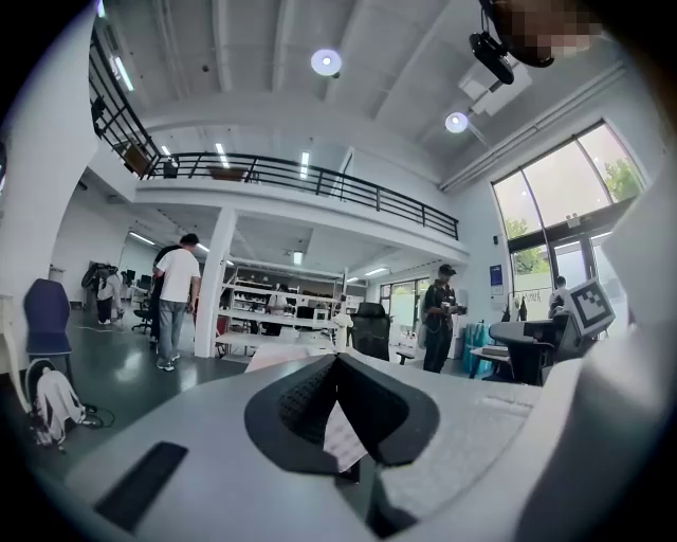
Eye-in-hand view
The spot at [432, 206] lies at roughly 3.75 m from the camera.
The spot at [467, 353] lies at roughly 2.34 m from the camera.
The spot at [332, 200] lies at roughly 2.56 m from the camera.
The spot at [249, 340] lies at roughly 2.23 m from the camera.
The spot at [384, 144] lies at roughly 3.51 m from the camera.
The spot at [449, 150] lies at roughly 3.51 m from the camera.
The distance separating the spot at [332, 200] and the spot at [384, 144] is roughly 2.75 m.
